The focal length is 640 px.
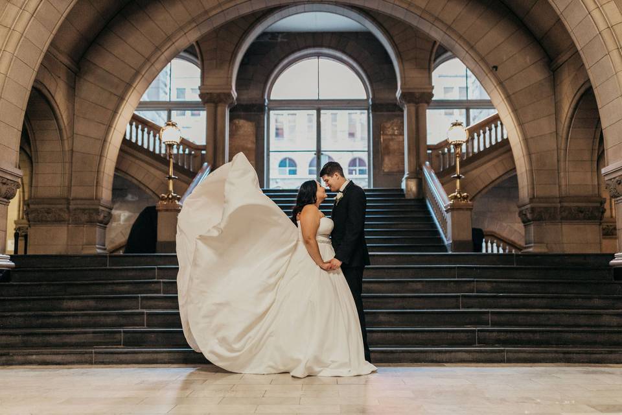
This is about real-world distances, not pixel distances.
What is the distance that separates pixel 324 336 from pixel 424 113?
460 inches

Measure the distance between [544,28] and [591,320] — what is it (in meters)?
6.53

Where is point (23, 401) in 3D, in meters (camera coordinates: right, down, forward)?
(-1.98, 1.33, 4.42)

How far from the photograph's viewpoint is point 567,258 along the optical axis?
917 centimetres

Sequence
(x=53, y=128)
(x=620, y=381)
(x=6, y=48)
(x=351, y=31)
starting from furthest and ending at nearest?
(x=351, y=31) > (x=53, y=128) > (x=6, y=48) > (x=620, y=381)

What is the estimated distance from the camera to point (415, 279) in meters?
8.30

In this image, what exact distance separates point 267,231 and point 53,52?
288 inches

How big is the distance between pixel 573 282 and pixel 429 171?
703 centimetres

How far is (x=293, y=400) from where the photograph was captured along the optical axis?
14.5ft

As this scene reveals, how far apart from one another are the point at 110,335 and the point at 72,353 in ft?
1.85

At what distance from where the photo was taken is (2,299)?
785 centimetres

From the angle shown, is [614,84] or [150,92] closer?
[614,84]

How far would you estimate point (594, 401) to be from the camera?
14.4 ft

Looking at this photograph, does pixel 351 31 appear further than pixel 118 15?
Yes

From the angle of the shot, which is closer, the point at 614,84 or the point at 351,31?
the point at 614,84

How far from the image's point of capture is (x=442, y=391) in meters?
4.75

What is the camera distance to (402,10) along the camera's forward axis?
12.2 metres

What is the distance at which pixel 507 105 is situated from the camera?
12406 millimetres

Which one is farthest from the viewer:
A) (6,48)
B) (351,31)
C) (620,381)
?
(351,31)

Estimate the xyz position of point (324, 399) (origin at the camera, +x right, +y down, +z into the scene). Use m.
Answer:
(0.10, 1.33, 4.45)

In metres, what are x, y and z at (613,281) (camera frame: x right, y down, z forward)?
(3.90, 0.95, 8.25)

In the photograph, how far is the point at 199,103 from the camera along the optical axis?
67.6ft

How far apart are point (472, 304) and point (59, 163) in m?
8.31
